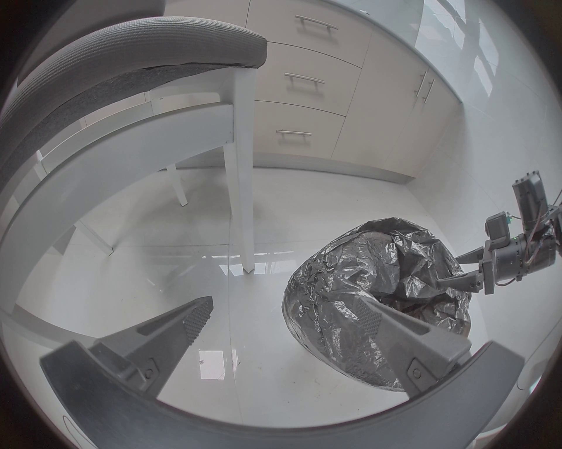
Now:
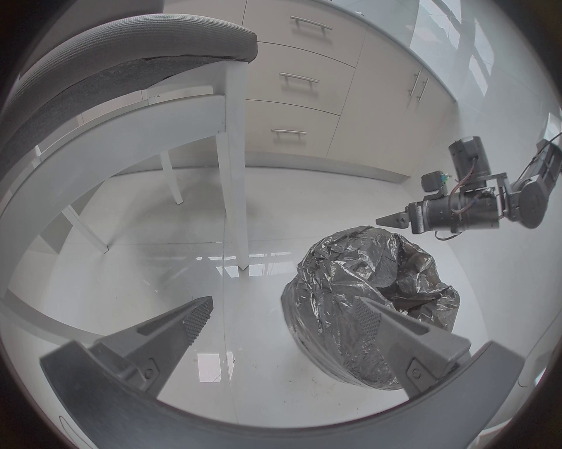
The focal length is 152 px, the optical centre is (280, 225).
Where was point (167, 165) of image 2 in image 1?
[171, 167]
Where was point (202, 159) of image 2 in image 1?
[207, 159]
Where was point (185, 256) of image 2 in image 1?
[191, 258]
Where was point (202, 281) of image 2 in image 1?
[207, 283]
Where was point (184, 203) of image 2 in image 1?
[189, 205]
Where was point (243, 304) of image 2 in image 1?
[248, 307]
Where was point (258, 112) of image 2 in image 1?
[262, 113]
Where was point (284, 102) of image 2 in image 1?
[289, 102]
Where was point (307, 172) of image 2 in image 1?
[311, 173]
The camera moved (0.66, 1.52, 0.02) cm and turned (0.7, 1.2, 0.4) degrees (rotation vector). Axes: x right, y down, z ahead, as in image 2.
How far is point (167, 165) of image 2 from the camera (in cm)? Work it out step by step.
Match in image 1: (171, 167)
Lens distortion: too large to triangulate
Depth by eye ≈ 39.4 cm
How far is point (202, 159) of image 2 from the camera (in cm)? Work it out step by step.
Match in image 1: (207, 159)
Lens distortion: too large to triangulate
Depth by eye ≈ 67.5 cm
